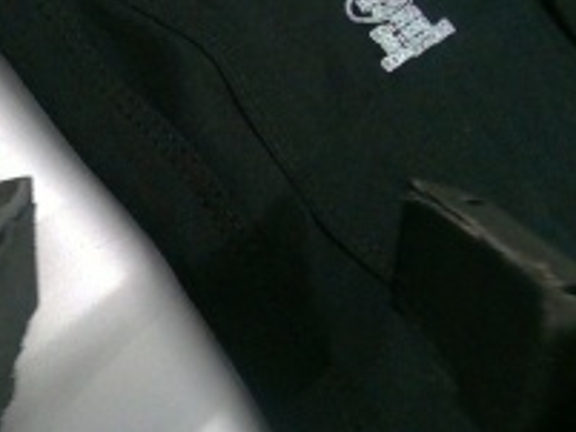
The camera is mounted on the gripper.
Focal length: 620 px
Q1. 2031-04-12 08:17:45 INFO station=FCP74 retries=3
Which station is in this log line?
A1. The station is FCP74.

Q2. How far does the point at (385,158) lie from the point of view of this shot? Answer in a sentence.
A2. Seen from the camera, the point at (385,158) lies at a depth of 14.6 cm.

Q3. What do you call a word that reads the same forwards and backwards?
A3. A palindrome

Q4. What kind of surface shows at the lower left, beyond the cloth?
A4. It's a pale, whitish surface with some soft shadows on it.

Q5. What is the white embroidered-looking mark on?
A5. It's on the dark fabric.

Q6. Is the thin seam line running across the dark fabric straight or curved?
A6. It's curved, bending as it runs down across the fabric.

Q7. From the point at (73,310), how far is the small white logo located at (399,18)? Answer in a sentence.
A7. The point at (73,310) and the small white logo located at (399,18) sit about 11.2 cm from each other.

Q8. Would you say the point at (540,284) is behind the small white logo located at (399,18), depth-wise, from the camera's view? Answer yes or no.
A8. no

